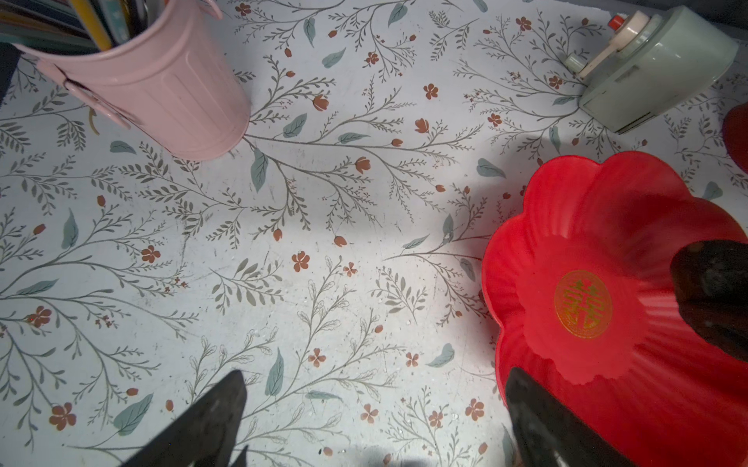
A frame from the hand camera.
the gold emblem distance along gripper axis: 13.5 centimeters.
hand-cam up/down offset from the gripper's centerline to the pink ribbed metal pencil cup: 9.3 centimeters up.
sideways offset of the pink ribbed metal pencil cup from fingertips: 13.0 centimeters to the left.
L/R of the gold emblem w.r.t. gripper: Right.
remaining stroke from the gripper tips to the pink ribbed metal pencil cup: 12.6 centimeters.
